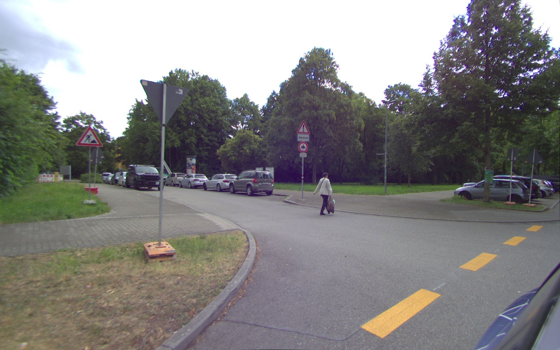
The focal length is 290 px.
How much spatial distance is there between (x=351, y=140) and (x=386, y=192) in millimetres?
16257

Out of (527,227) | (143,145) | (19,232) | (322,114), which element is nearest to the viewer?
(19,232)

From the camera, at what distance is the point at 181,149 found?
47.3 metres

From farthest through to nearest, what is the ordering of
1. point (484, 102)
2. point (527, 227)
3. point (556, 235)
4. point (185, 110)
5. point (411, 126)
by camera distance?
point (185, 110) > point (411, 126) > point (484, 102) > point (527, 227) > point (556, 235)

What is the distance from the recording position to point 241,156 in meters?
37.4

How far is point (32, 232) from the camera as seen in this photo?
6.20 m

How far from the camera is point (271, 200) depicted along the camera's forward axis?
1592cm

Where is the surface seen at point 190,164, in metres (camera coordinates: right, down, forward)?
(-13.28, -1.07, 44.54)

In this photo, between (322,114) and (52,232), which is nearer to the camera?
(52,232)

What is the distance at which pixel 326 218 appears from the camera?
32.2 feet

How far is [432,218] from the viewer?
425 inches

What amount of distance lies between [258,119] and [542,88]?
47.8m

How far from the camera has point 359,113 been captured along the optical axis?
34.5 metres

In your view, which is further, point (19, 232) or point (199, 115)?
point (199, 115)

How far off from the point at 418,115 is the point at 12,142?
19.0m

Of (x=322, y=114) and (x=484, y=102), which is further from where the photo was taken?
(x=322, y=114)

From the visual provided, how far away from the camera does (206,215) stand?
9726mm

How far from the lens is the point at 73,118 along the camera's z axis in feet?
147

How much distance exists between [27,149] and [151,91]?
33.4 ft

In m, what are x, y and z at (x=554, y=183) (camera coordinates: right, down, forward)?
(27.56, 1.09, 28.63)

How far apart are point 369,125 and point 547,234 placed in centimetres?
3602

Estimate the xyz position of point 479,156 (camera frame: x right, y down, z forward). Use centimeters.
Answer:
(3339, -246, 4758)

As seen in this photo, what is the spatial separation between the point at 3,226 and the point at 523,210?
1867cm
